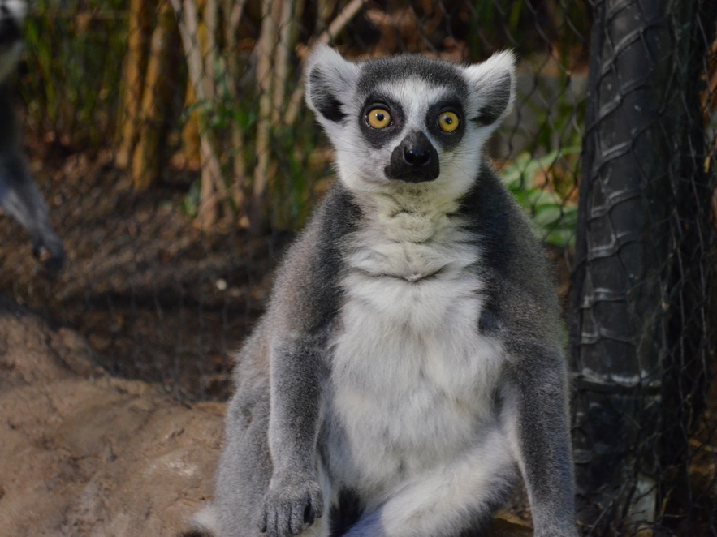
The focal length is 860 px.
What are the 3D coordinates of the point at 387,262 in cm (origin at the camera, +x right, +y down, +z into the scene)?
(9, -2, 263)

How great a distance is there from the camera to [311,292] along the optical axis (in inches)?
106

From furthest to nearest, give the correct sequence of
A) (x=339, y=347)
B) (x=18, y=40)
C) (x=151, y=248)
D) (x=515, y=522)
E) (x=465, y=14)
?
(x=465, y=14), (x=151, y=248), (x=18, y=40), (x=515, y=522), (x=339, y=347)

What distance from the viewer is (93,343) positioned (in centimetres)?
555

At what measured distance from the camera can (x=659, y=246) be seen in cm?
345

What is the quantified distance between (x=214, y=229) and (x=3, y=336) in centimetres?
236

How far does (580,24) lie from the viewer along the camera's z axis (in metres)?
6.55

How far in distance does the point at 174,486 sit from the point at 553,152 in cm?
356

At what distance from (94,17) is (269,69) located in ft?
8.50

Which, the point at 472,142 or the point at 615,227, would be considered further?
the point at 615,227

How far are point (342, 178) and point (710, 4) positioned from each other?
172cm

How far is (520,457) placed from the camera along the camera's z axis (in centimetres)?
264

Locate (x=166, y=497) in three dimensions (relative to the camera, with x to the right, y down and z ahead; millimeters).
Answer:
(-746, 890, 3332)

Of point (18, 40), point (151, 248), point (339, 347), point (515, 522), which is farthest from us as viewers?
point (151, 248)

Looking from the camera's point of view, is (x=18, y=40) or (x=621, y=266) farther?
(x=18, y=40)

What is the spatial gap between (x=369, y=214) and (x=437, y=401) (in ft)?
2.05

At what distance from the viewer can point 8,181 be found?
17.6 feet

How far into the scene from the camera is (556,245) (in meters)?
5.15

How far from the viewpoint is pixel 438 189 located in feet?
8.68

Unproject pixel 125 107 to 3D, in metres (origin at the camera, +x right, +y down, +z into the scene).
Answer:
(-1.73, -1.20, 6.40)

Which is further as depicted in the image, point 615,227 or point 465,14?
point 465,14

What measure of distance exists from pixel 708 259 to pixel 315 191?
342cm

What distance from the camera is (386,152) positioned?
268 centimetres
